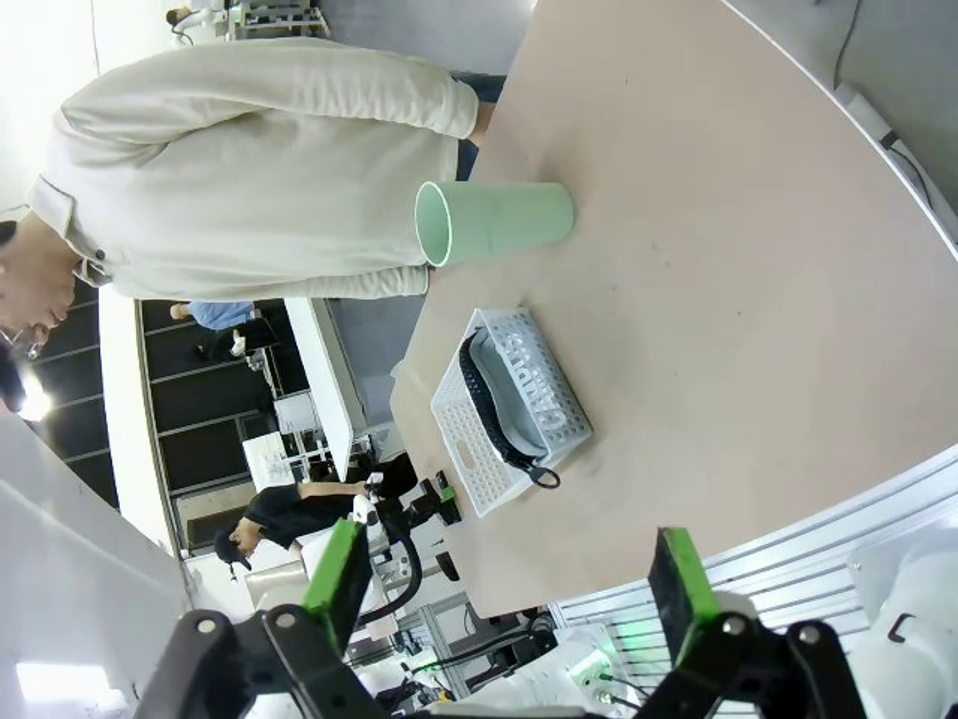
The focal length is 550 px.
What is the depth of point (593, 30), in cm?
45.4
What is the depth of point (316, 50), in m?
0.582
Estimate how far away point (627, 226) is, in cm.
49.1
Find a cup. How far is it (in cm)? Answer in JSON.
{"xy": [467, 220], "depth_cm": 47.1}
